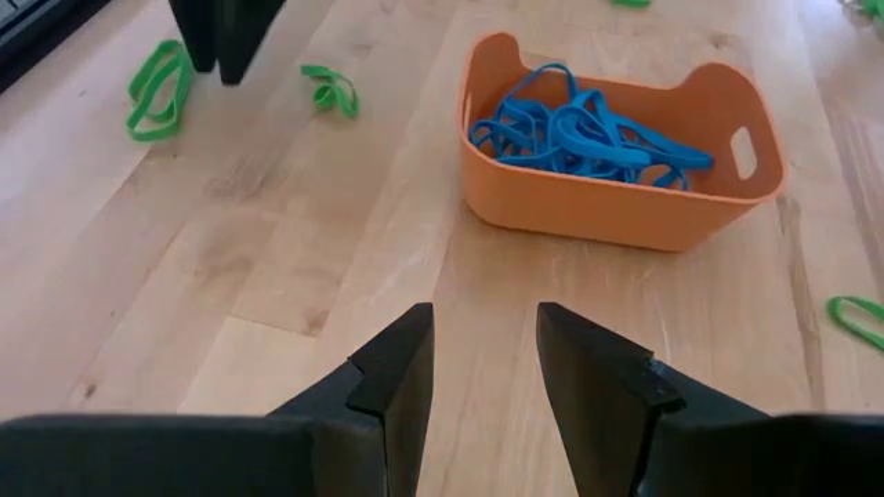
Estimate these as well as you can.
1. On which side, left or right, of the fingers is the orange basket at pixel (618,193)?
Right, as far as I can tell.
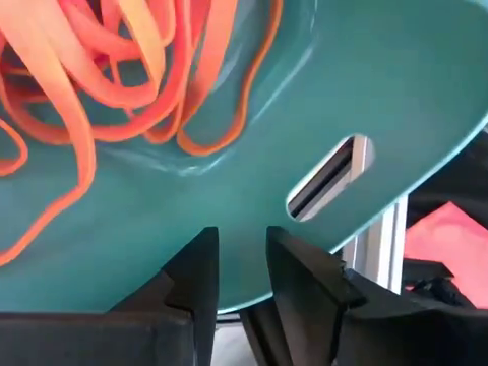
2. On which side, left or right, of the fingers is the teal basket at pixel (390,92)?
Right, as far as I can tell.
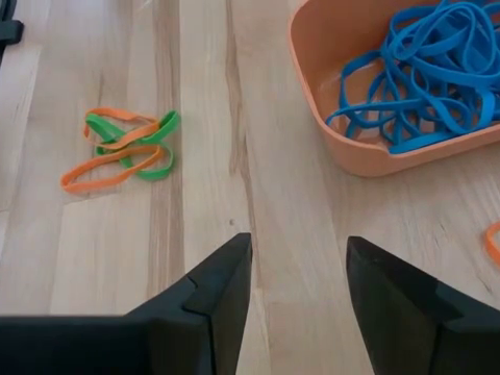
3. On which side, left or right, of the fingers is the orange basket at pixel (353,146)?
Right, as far as I can tell.
